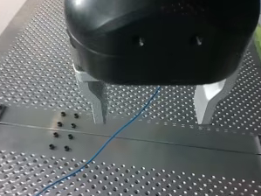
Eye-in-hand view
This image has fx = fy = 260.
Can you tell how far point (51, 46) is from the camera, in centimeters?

78.3

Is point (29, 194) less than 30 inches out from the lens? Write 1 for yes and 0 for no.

1

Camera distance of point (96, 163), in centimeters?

52.3

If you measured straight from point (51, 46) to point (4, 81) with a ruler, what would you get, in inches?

7.1

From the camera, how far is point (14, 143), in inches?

21.2

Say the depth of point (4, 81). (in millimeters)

663

